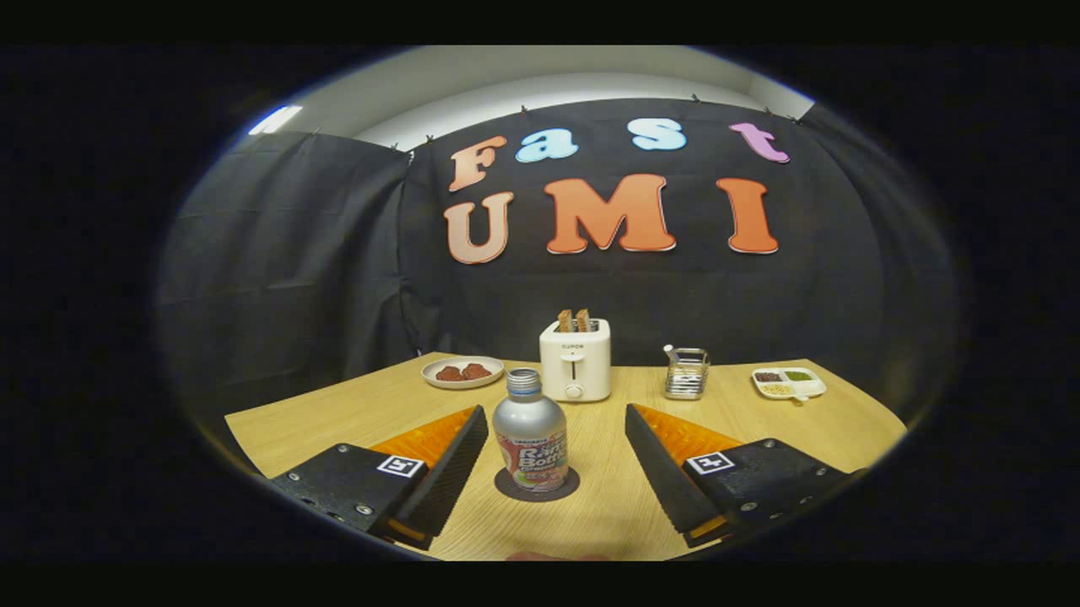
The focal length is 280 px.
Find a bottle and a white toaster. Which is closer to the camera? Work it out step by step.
Bottle: pixel (530, 418), depth: about 21.8 cm
White toaster: pixel (575, 352), depth: about 50.6 cm
Compare the depths: 21.8 < 50.6
Answer: bottle
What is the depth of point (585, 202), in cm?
74.5
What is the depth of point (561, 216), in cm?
78.2
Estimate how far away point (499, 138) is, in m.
0.785
